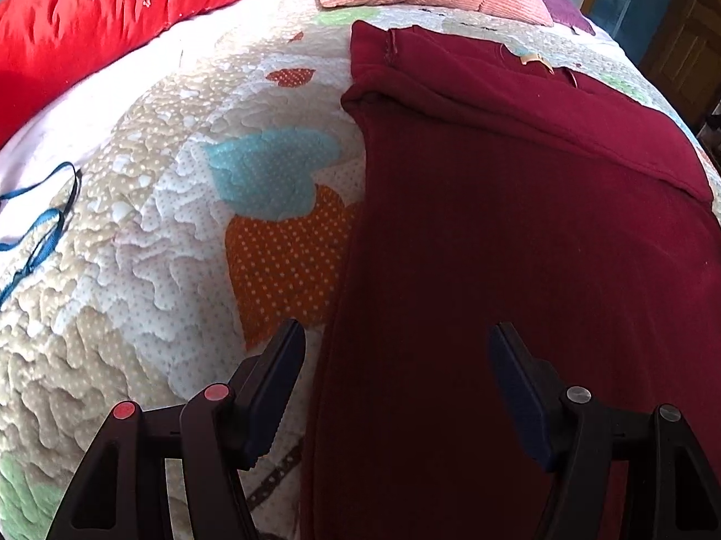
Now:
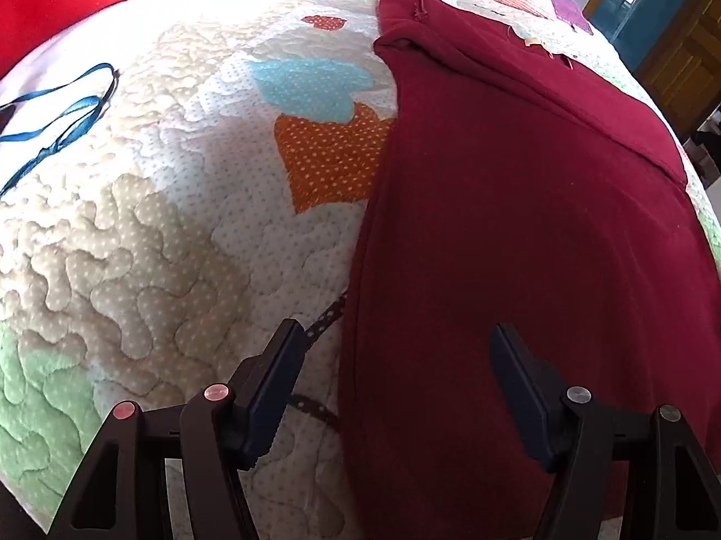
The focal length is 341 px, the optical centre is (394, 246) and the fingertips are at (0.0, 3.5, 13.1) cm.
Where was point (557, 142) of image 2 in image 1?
[562, 191]
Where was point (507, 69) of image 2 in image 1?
[497, 105]
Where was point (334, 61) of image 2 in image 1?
[297, 129]
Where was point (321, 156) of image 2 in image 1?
[275, 271]
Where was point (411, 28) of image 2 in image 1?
[378, 77]
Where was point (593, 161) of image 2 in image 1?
[603, 202]
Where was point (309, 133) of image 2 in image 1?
[262, 239]
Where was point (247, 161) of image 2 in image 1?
[196, 287]
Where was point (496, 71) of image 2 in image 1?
[485, 111]
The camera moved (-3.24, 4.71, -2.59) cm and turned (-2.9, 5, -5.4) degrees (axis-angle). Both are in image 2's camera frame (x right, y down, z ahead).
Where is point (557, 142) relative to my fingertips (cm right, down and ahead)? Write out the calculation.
In image 1: (562, 191)
Lens distortion: too large to triangulate
Depth ~ 24.7 cm
Right of the camera ~ 13.3 cm
Down from the camera ~ -8.5 cm
From the fingertips = (right, down, depth) - fingertips = (13.3, -8.5, 24.7) - (0.0, 3.5, 13.1) = (13.3, -12.0, 11.6) cm
Between the fingers? no
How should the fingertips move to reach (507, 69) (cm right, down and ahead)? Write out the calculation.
In image 1: (497, 105)
Lens distortion: too large to triangulate
Depth ~ 26.5 cm
Right of the camera ~ 10.1 cm
Down from the camera ~ -16.0 cm
From the fingertips = (right, down, depth) - fingertips = (10.1, -16.0, 26.5) - (0.0, 3.5, 13.1) = (10.1, -19.5, 13.4) cm
Between the fingers? no
